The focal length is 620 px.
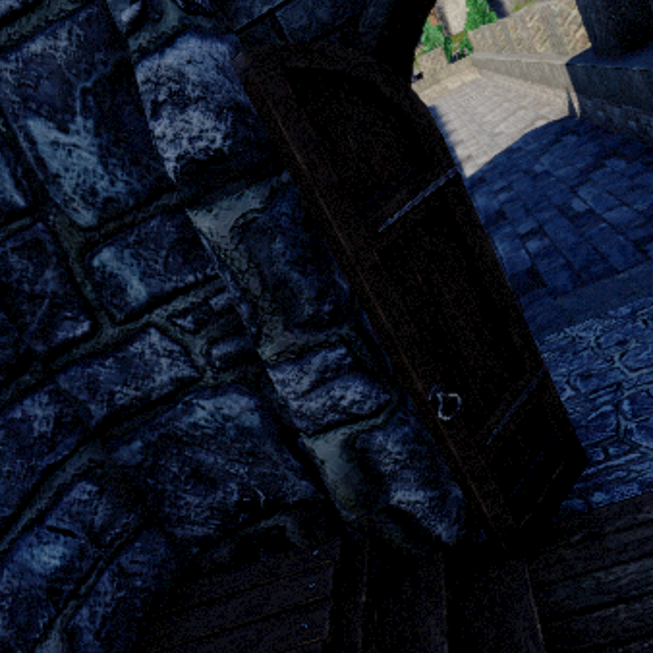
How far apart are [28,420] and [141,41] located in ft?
5.79

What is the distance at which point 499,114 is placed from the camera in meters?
15.9

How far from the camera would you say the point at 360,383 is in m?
2.70

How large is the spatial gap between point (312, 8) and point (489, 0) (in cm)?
6501

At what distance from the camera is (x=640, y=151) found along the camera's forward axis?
7706 mm

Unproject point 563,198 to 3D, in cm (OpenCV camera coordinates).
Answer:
(298, -162, 762)

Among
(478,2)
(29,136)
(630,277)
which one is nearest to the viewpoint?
(29,136)

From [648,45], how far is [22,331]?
331 inches

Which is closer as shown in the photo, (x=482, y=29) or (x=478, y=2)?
(x=482, y=29)

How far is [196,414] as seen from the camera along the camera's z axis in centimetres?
318

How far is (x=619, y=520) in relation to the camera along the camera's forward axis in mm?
2976

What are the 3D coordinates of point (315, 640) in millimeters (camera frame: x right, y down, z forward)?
(-37, 1224, 2455)

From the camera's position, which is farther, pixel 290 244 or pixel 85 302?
pixel 85 302

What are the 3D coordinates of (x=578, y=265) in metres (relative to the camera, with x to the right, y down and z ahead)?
(2.38, -0.58, 5.73)

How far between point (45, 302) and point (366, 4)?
1986mm

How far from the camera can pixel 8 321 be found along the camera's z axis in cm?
295

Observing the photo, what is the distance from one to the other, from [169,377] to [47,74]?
1.46 m

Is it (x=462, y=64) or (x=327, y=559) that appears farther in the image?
(x=462, y=64)

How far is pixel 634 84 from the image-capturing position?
23.8 ft

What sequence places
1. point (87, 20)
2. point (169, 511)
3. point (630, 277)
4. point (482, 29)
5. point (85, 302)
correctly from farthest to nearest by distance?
point (482, 29) > point (630, 277) > point (169, 511) > point (85, 302) > point (87, 20)

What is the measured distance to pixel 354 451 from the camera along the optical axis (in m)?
2.84

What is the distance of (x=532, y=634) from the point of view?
8.38ft

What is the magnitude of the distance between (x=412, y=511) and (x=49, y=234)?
2.12 m
